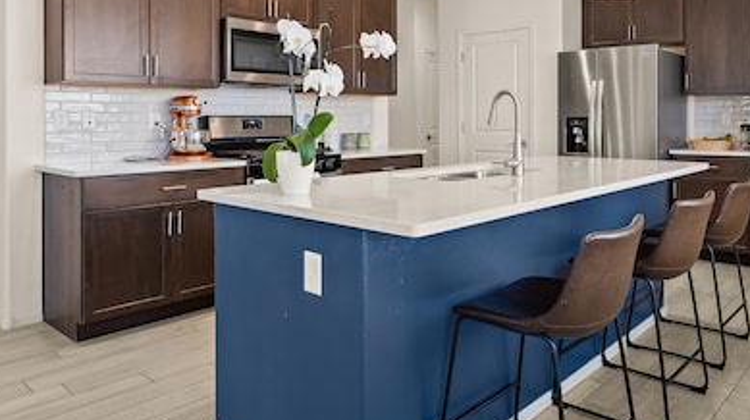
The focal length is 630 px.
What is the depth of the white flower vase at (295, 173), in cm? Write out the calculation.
Edge pixels: (290, 150), (290, 195)
Actual span ~ 15.0 cm
Apparent span = 195 - 150 = 45 px
Depth = focal length * actual span / apparent span = 630 * 15.0 / 45 = 210.0 cm
